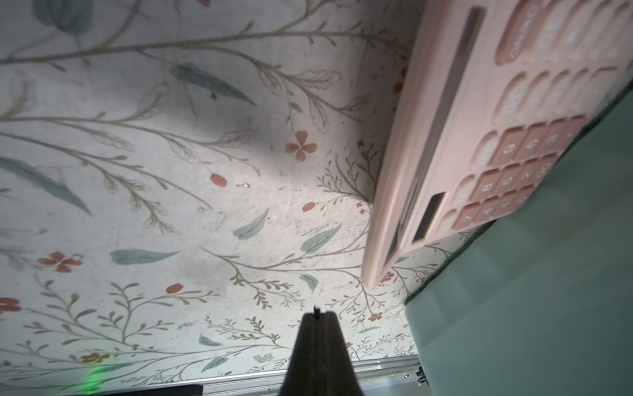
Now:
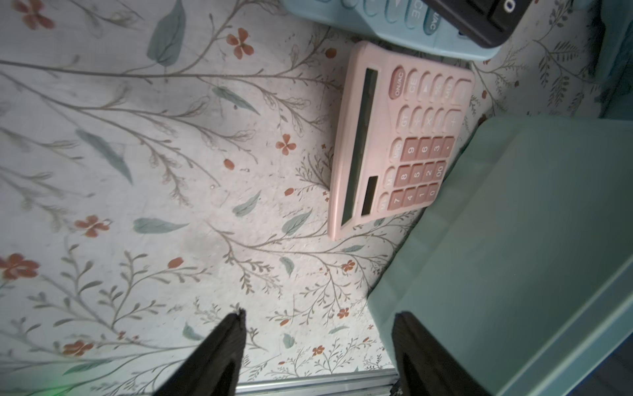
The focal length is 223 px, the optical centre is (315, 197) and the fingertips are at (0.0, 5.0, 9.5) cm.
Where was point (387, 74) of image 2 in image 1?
[503, 13]
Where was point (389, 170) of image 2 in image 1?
[466, 181]
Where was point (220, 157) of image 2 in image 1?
[204, 172]
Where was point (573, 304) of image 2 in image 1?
out of view
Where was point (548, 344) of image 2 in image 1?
out of view
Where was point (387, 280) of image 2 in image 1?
[434, 294]
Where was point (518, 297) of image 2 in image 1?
out of view
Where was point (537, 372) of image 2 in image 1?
out of view
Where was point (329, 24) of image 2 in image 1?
out of view
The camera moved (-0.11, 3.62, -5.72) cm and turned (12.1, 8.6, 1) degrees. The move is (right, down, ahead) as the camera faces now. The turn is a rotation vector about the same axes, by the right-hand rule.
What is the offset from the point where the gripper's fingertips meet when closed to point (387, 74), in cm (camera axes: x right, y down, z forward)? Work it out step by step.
Match in image 1: (503, 13)
Lens distortion: small
Without the rotation = (503, 13) rotated by (-12.1, -8.6, -1) degrees = (431, 92)
Parallax in x = 431 - 387 = 44 px
Pixels from centre = 431 - 315 = 116 px
Depth = (focal length * move right - pixels from centre * move ahead) / parallax = (223 * (-0.11) - 116 * (-5.72)) / 44 = (-24.53 - (-663.52)) / 44 = 638.99 / 44 = 14.5 cm
Right of the camera ~ 4.7 cm
Down from the camera ~ -7.6 cm
Offset = (right, down, depth) - fingertips = (4.7, -7.6, 14.5) - (0.0, 5.0, 9.5) = (4.7, -12.6, 5.0) cm
Between the fingers? no
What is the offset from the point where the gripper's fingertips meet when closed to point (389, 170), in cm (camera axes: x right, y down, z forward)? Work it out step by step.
Match in image 1: (466, 181)
Lens distortion: small
Without the rotation = (466, 181) rotated by (-12.1, -8.6, -1) degrees = (422, 226)
Parallax in y = 226 - 170 = 56 px
Pixels from centre = 226 - 197 = 29 px
Depth = (focal length * move down - pixels from centre * move ahead) / parallax = (223 * 3.62 - 29 * (-5.72)) / 56 = (807.26 - (-165.88)) / 56 = 973.14 / 56 = 17.4 cm
Right of the camera = (x - centre x) * depth / focal length = (389 - 315) * 17.4 / 223 = 5.8 cm
Down from the camera = (y - centre y) * depth / focal length = (170 - 197) * 17.4 / 223 = -2.1 cm
Offset = (right, down, depth) - fingertips = (5.8, -2.1, 17.4) - (0.0, 5.0, 9.5) = (5.8, -7.1, 7.9) cm
Between the fingers? no
